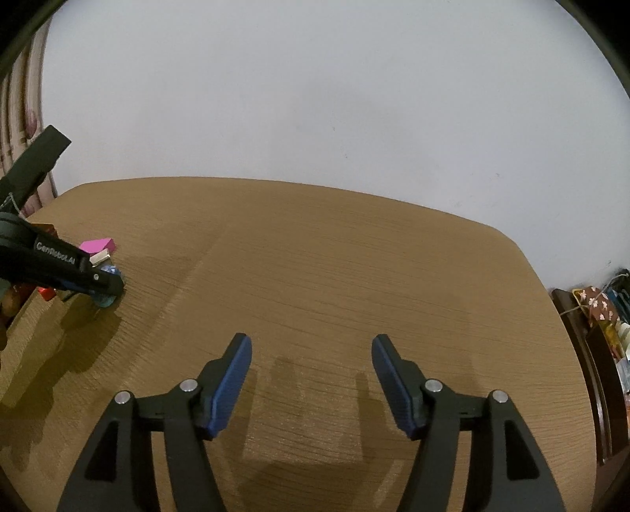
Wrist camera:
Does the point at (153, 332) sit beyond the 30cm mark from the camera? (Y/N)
N.
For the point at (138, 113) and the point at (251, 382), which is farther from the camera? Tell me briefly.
The point at (138, 113) is more distant.
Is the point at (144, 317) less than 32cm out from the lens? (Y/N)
Y.
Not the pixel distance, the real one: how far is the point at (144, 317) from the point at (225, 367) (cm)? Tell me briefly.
It's about 14.4cm.
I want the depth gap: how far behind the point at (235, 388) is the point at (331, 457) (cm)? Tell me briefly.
by 2.5cm
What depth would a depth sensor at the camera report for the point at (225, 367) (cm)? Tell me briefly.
8.5cm or so.
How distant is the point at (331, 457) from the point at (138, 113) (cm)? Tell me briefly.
That's roughly 64.2cm.
